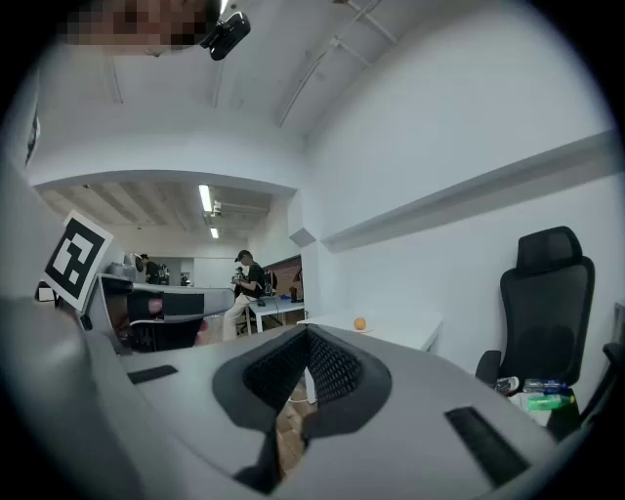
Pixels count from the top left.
Along the viewing direction, how far away is the point at [311, 201]?
Maybe 1.69 m.
Can you estimate how far the point at [190, 191] is from the point at [223, 261]?
Around 3.29 m, point to point.
How far is the point at [330, 196] from where the picture was taken?
1.48 m or so.
In terms of distance from the camera, does the point at [337, 218] exceed the point at [223, 261]?
no
which of the point at [190, 191] and the point at [233, 312] does the camera see from farther away
The point at [190, 191] is deeper.
how far away is the point at [221, 191] from the camera in this shot
Around 3.15 m.
